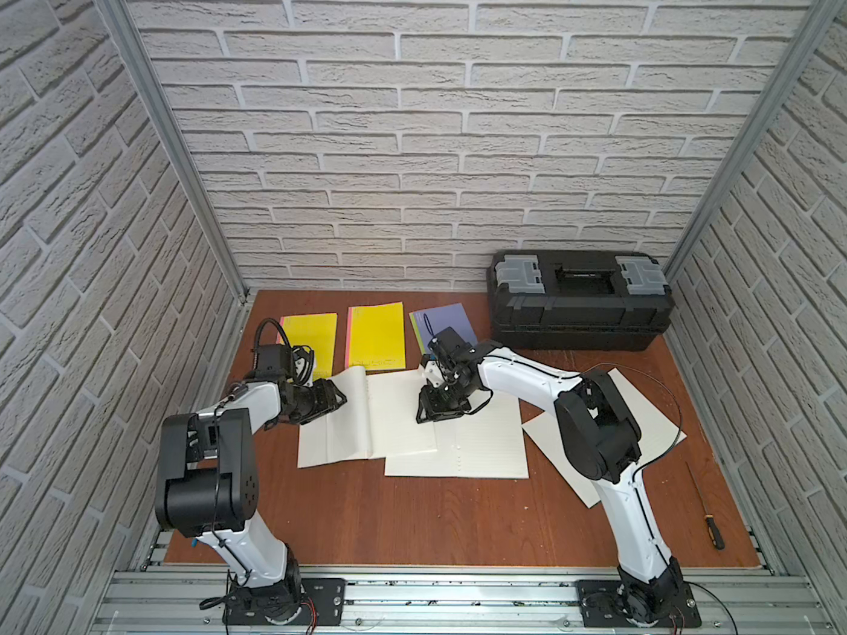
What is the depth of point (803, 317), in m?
0.784
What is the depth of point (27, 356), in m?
0.596
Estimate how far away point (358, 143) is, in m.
0.943
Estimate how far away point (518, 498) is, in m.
0.877
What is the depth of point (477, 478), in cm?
90.2
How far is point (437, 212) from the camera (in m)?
1.081
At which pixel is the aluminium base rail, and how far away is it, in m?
(379, 602), 0.772 m
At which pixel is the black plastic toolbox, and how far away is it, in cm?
(539, 299), 98.7 cm
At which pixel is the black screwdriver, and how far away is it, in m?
(713, 529), 0.831 m
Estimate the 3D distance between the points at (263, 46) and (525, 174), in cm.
58.4
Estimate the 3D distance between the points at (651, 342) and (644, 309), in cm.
14.7
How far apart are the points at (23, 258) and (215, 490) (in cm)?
42.9
